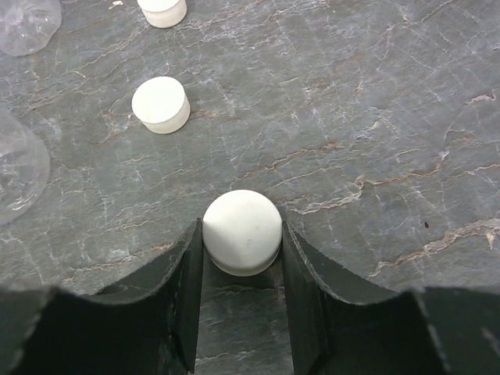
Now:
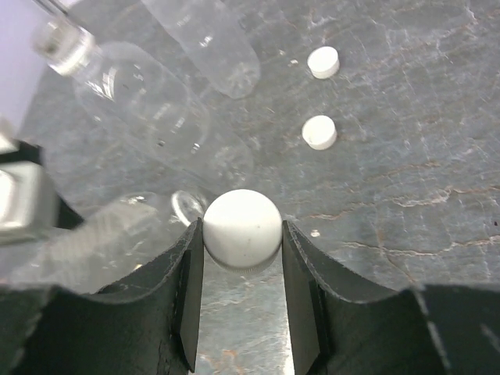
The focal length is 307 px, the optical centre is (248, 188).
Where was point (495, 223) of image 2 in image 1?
[426, 225]
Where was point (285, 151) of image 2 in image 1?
[107, 140]
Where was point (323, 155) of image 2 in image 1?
[170, 142]
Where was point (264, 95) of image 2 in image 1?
[69, 51]
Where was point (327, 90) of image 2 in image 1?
[172, 44]
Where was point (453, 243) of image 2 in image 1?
[380, 263]
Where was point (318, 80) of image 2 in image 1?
[156, 30]
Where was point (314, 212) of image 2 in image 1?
[162, 240]
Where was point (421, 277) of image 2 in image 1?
hidden
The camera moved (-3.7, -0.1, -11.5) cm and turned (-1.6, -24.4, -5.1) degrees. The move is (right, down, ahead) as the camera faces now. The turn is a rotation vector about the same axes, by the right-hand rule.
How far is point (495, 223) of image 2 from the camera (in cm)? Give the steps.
In image 1: (426, 225)
Lens distortion: small
Corrected for the turn = (426, 225) rotated by (1.6, 24.4, 5.1) degrees = (669, 263)
Disparity in x = 669 - 495 = 174 px
Pixels from centre = 669 - 248 = 421 px
Depth = (focal length * move right - pixels from centre * move ahead) / disparity = (307 * (-3.7) - 421 * (-11.5)) / 174 = (-1135.9 - (-4841.5)) / 174 = 3705.6 / 174 = 21.3 cm
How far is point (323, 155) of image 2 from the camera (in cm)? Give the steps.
In image 1: (170, 142)
Lens distortion: small
Corrected for the turn = (170, 142) rotated by (1.6, 24.4, 5.1) degrees = (307, 133)
Disparity in y = 133 - 155 = -22 px
Pixels from centre = 133 - 188 = -55 px
Depth = (focal length * move down - pixels from centre * move ahead) / disparity = (307 * (-0.1) - (-55) * (-11.5)) / (-22) = (-30.7 - 632.5) / (-22) = -663.2 / (-22) = 30.1 cm
